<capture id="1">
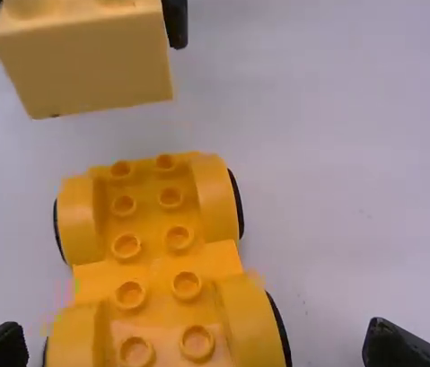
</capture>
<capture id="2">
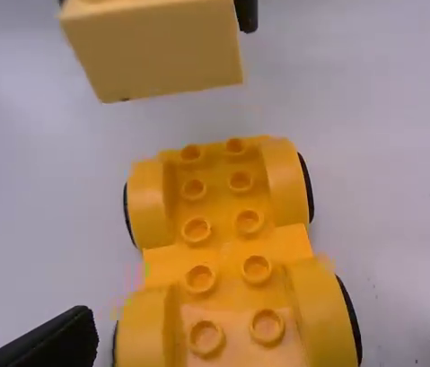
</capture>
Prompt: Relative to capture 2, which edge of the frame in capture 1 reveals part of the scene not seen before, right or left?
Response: right

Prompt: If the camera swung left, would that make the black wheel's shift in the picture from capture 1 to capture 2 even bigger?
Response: yes

